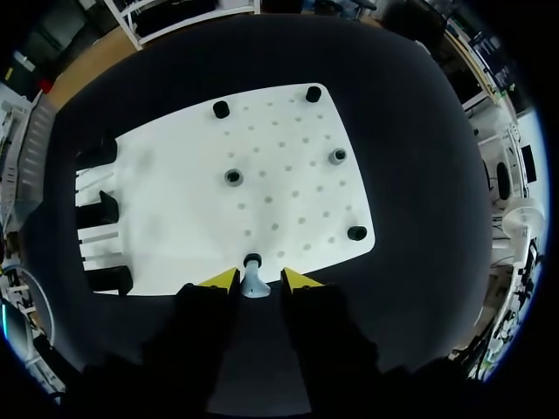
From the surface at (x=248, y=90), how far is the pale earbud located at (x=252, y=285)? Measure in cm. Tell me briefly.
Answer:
Straight line: 16.1 cm.
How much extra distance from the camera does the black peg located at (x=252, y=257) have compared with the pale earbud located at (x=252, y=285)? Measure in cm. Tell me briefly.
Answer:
3.5 cm farther.
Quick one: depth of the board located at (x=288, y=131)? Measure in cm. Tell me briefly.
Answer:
Maybe 14.1 cm.
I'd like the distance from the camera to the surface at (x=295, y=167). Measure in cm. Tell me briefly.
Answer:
13.8 cm from the camera.
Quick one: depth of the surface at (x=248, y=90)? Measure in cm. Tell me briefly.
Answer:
About 15.0 cm from the camera.
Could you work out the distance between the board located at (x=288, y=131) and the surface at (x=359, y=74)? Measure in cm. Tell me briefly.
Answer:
Straight line: 13.1 cm.
